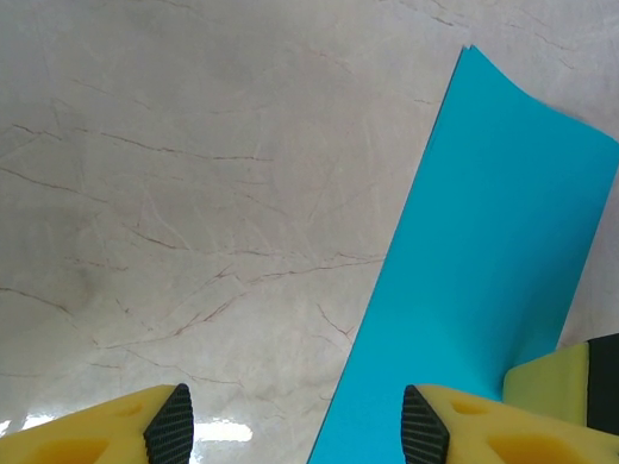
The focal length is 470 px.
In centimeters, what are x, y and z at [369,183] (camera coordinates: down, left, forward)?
(-1.5, -1.9, 14.9)

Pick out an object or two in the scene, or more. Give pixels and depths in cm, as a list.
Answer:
- sheet [489, 267]: 18.7 cm

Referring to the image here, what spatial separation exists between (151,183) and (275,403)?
0.076 meters

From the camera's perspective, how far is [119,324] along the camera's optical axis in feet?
0.373

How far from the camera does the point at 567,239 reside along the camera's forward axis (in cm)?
21.5

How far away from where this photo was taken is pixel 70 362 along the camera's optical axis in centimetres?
10.9

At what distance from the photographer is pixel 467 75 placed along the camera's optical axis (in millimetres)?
165

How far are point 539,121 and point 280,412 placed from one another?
0.151 meters

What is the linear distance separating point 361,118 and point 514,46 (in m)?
0.077

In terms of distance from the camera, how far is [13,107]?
9.6 cm

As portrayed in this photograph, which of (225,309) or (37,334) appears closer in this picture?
(37,334)

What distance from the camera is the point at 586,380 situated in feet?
0.500

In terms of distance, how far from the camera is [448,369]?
18.3 cm

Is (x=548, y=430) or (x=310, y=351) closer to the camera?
(x=548, y=430)

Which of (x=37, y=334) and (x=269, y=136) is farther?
(x=269, y=136)

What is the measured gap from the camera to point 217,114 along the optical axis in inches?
4.70

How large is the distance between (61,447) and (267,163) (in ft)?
0.275

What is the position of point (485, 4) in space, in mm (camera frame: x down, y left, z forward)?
(-80, -62, 165)
